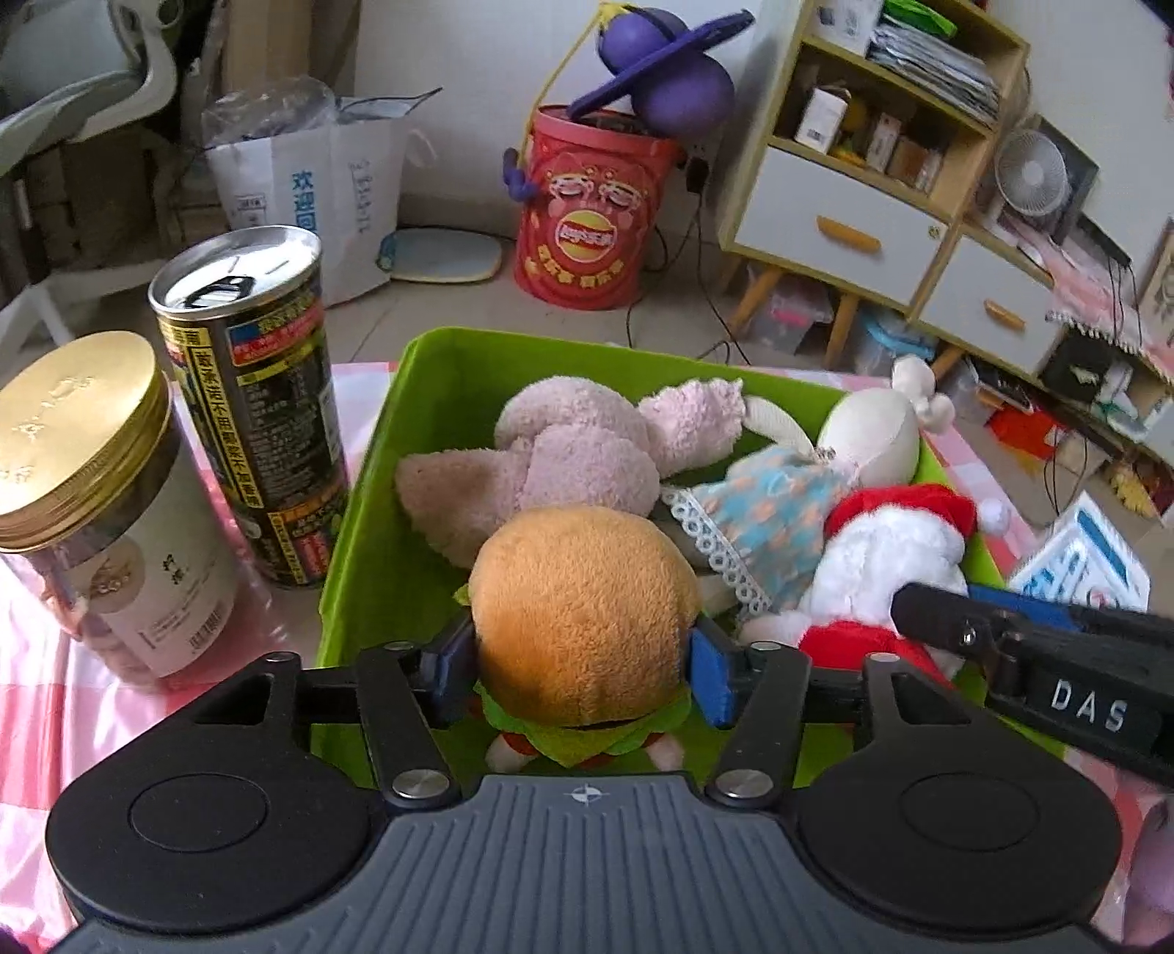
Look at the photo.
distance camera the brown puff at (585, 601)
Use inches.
About 4.8 in.
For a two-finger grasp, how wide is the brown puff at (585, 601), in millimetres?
About 55 mm.
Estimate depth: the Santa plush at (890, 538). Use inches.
About 6.6 in.
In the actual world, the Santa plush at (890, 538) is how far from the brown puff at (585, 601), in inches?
About 4.5 in.
